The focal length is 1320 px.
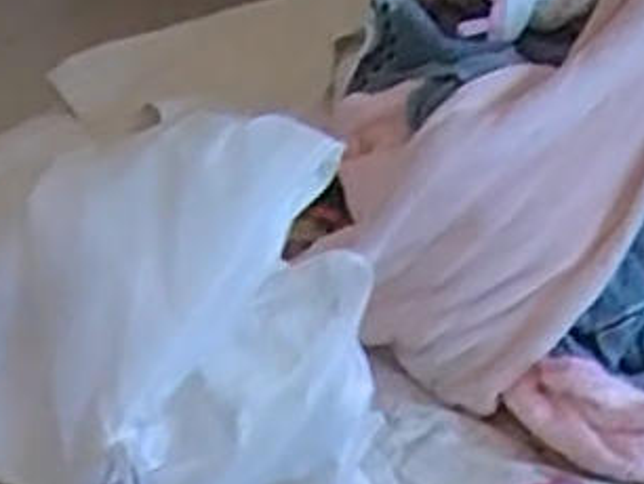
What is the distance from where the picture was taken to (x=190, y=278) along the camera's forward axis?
0.587 meters

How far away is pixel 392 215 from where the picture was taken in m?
0.717

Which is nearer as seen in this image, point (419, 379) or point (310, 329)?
point (310, 329)

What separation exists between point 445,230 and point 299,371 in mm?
149

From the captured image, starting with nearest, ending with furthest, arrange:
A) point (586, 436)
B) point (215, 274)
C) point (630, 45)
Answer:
1. point (215, 274)
2. point (586, 436)
3. point (630, 45)

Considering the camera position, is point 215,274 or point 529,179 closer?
point 215,274

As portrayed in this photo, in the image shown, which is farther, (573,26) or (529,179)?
(573,26)

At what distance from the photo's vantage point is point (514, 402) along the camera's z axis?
69.7 cm

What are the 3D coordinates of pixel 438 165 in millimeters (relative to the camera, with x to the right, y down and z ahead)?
(63, -41, 711)

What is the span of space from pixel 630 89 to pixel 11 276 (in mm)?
357

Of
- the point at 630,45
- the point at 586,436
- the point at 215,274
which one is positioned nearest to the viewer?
the point at 215,274

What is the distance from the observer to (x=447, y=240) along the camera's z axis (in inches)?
27.90

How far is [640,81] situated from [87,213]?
0.324 meters

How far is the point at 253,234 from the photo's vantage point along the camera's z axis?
615mm

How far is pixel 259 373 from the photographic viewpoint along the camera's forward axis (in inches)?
23.54

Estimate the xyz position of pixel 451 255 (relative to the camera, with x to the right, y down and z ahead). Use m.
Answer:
(0.070, 0.007, 0.709)

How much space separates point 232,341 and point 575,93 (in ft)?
0.855

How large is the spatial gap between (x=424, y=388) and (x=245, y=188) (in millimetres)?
178

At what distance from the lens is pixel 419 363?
728mm

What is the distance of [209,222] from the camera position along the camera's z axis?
1.990 feet

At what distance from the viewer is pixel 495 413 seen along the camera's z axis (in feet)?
2.357

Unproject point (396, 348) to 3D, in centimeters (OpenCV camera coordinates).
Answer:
(4.1, 5.9, 73.2)

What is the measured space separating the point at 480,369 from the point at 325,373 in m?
0.136
